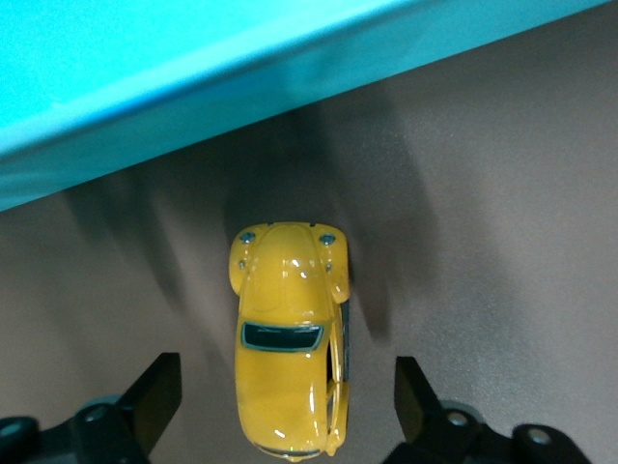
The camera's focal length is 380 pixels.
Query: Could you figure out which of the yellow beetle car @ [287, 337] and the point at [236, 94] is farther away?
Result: the yellow beetle car @ [287, 337]
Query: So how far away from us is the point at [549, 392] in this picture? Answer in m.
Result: ~0.160 m
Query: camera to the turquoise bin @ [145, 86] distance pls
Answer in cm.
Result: ~7.9 cm
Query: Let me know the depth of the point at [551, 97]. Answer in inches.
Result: ~5.4 in
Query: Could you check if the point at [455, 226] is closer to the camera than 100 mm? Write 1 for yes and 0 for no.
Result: 0
